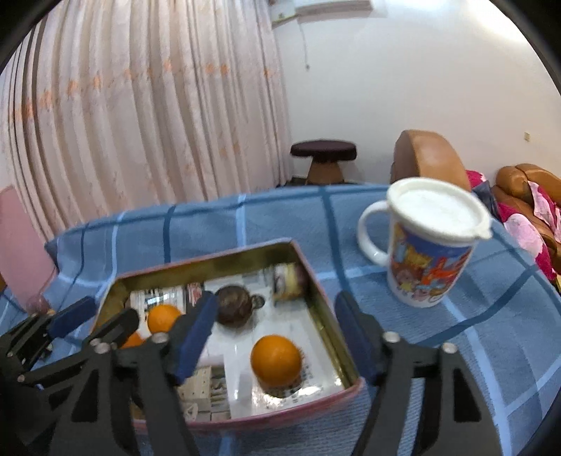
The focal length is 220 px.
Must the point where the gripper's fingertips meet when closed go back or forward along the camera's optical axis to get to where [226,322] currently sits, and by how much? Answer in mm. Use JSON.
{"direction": "forward", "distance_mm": 46}

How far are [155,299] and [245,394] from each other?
0.473 ft

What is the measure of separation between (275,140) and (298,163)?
0.458m

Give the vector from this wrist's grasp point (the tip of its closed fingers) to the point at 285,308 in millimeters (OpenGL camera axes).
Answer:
(10, -27, -66)

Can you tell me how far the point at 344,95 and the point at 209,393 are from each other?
97.56 inches

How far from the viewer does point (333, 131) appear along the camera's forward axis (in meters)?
2.103

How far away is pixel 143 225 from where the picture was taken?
27.1cm

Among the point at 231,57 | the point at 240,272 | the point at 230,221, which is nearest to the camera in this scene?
the point at 240,272

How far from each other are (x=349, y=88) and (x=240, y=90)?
1.129 metres

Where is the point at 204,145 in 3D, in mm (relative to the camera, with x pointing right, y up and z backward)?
(-482, 659, -1332)

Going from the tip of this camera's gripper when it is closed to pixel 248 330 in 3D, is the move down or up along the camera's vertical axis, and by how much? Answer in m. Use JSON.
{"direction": "down", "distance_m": 0.043}

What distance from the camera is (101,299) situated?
0.213 m

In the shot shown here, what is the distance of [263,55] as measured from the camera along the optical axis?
156.1 cm

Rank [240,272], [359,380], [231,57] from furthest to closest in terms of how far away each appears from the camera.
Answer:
[231,57], [240,272], [359,380]

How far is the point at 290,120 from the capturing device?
221.6 cm

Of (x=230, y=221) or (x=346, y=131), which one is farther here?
(x=346, y=131)

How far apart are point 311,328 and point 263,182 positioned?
6.751 ft

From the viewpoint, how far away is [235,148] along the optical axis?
166.1 centimetres

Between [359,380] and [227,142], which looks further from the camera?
[227,142]

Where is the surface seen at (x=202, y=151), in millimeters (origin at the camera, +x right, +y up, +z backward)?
(-487, 607, -1331)

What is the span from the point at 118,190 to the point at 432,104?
105.70 inches

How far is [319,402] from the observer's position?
8.3 cm

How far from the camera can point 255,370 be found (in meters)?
0.127

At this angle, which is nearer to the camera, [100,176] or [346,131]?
[100,176]

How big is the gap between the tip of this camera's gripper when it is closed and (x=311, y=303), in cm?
7.4

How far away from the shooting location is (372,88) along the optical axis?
63.31 inches

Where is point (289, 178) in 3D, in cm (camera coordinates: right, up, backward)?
(18.6, 73.3, -249.0)
